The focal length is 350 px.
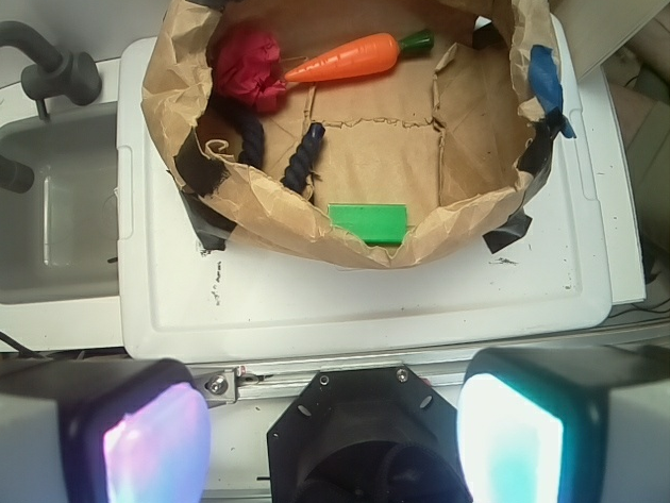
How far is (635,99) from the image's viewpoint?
42.8cm

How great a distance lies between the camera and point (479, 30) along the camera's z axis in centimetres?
29.5

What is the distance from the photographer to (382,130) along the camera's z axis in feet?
0.976

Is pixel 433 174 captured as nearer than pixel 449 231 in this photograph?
No

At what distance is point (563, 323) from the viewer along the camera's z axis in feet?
0.946

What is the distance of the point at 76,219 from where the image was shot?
1.171 ft

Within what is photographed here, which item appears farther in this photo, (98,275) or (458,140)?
(98,275)

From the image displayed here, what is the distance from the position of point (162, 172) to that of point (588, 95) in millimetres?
394

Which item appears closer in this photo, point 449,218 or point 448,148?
point 449,218

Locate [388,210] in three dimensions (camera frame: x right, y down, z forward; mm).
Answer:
(42, -32, 277)

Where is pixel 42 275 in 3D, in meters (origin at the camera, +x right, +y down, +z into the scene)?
(-0.314, 0.026, 0.346)

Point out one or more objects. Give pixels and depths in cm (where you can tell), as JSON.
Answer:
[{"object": "white lid", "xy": [358, 295], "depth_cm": 28.9}, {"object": "blue rope", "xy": [302, 156]}]

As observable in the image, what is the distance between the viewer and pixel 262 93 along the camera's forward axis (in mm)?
271

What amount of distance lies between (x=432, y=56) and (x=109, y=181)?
346 mm

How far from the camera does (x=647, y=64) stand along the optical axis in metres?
0.558

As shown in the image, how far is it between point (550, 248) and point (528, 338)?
79mm

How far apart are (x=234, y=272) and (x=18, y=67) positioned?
0.318 metres

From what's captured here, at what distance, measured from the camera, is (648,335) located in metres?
0.301
